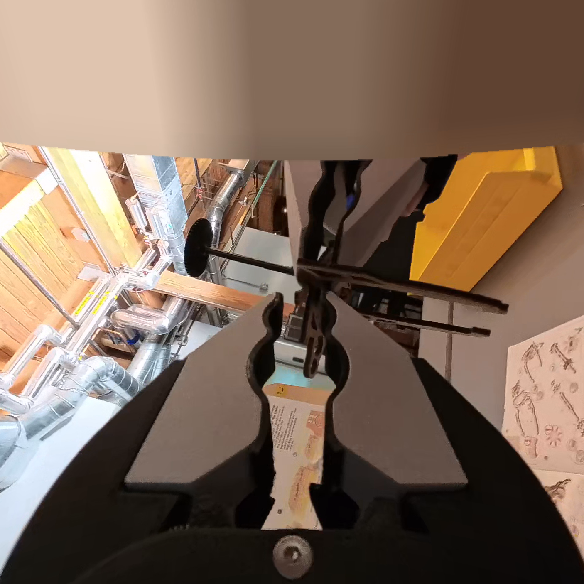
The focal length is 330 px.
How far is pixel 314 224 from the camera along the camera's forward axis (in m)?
0.152

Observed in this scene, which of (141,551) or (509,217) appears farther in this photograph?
(509,217)

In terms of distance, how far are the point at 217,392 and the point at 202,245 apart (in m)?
2.365

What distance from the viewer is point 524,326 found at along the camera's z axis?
1.372 feet

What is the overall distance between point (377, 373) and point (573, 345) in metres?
0.358

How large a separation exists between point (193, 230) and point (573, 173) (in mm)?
2063

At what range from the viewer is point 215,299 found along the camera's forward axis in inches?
137.74

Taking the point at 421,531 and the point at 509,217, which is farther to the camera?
the point at 509,217

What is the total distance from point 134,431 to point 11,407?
3.001m

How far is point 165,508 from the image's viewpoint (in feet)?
0.189

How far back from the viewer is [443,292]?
4.85 inches

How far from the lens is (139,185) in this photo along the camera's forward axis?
10.239 feet

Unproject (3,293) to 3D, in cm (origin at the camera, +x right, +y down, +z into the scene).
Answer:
(-235.7, 3.2, 284.7)

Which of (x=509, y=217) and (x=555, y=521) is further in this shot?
(x=509, y=217)

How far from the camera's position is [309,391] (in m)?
0.606

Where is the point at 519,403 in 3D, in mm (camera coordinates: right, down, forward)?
(270, 134, 376)

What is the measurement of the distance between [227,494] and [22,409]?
3086 mm

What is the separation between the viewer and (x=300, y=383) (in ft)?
15.499

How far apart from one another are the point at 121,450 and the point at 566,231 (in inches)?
19.98

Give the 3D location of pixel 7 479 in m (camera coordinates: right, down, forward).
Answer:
(-2.029, 1.352, 2.346)

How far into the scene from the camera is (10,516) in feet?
7.478
